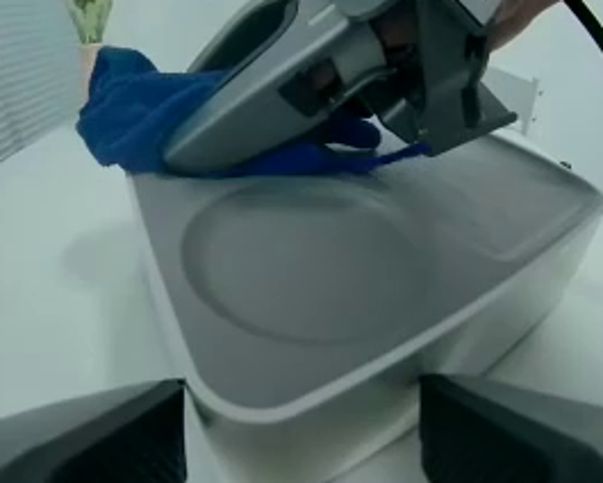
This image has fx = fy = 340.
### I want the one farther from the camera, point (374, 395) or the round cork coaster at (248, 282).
This image doesn't seem to have a round cork coaster in it.

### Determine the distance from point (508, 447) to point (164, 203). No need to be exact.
I get 136 millimeters.

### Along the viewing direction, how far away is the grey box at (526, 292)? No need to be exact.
I'd say 138 millimeters.

